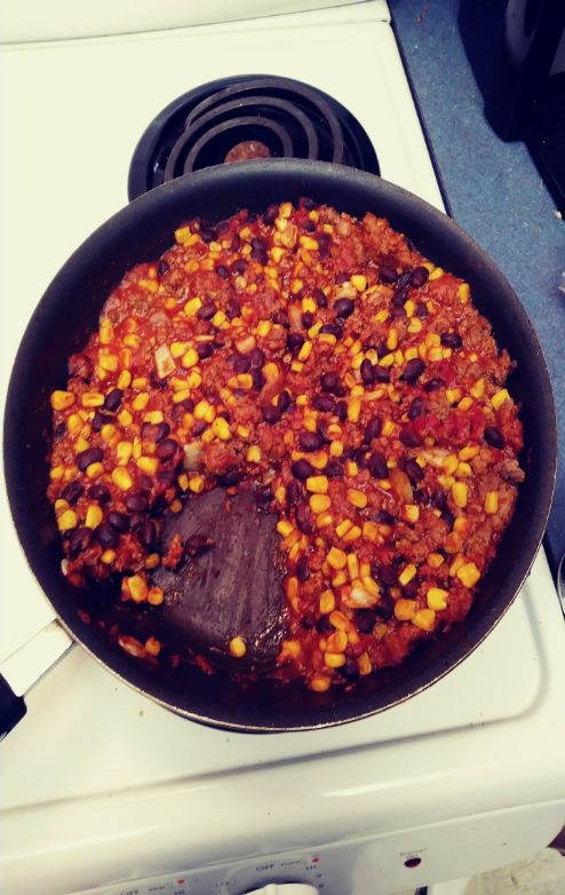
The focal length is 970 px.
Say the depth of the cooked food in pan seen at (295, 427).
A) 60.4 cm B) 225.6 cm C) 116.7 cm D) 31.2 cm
A) 60.4 cm

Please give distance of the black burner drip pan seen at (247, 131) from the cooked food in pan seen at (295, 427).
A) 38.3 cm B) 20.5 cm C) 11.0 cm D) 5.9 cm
B) 20.5 cm

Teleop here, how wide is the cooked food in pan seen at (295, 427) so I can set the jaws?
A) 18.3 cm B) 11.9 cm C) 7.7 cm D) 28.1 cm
D) 28.1 cm

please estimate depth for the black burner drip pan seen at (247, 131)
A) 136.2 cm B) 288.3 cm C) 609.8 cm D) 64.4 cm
D) 64.4 cm

